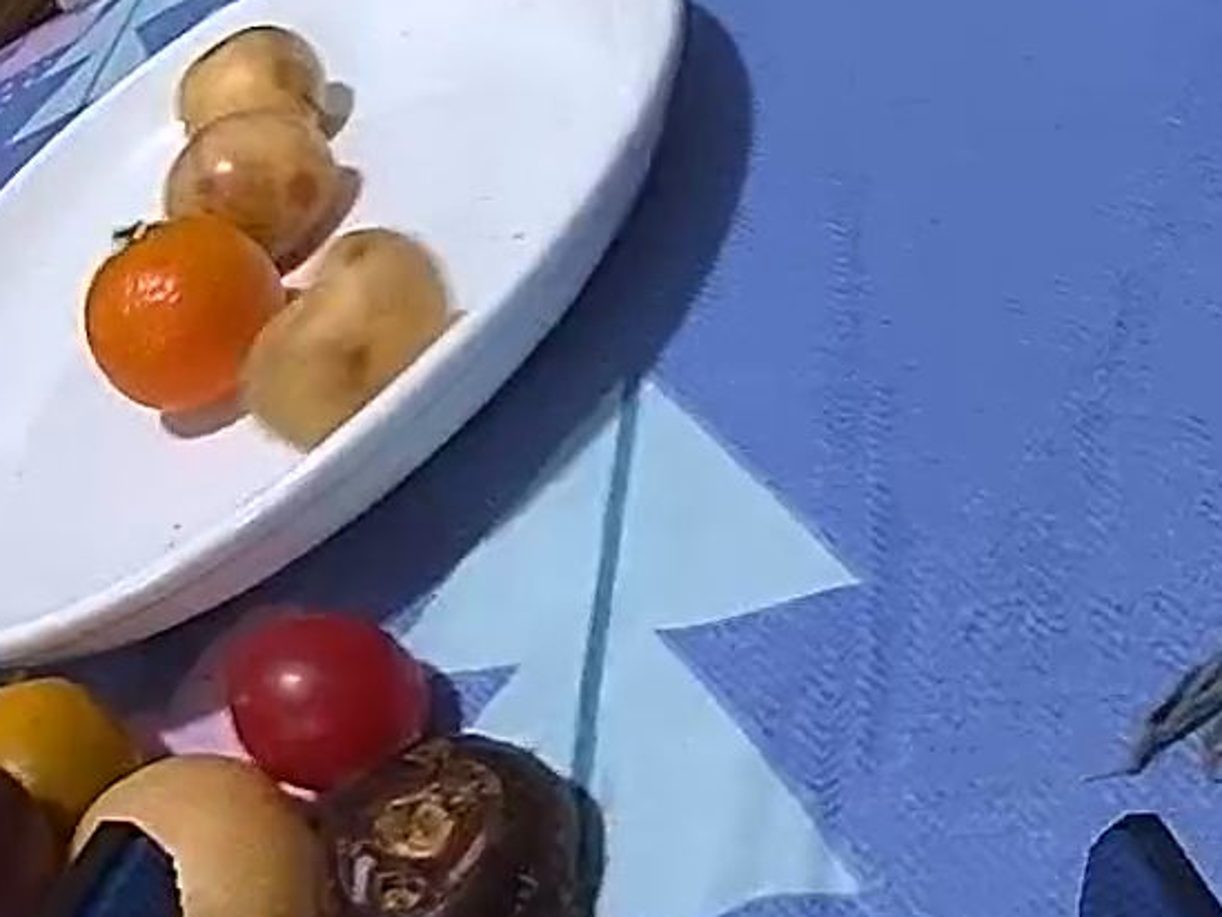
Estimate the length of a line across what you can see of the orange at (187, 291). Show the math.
Actual size ~ 4.4 cm
Endpoints: (130, 395), (227, 220)
Size in the image = sqrt((227 - 130)**2 + (395 - 220)**2) = 200 px
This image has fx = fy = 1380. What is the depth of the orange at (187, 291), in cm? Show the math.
Depth = focal length * actual size / size in the image = 1380 * 4.4 / 200 = 30.4 cm
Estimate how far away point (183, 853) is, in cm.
19.3
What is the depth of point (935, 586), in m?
0.20
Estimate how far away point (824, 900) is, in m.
0.17
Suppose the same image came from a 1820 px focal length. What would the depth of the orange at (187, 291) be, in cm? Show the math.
Depth = focal length * actual size / size in the image = 1820 * 4.4 / 200 = 40.0 cm
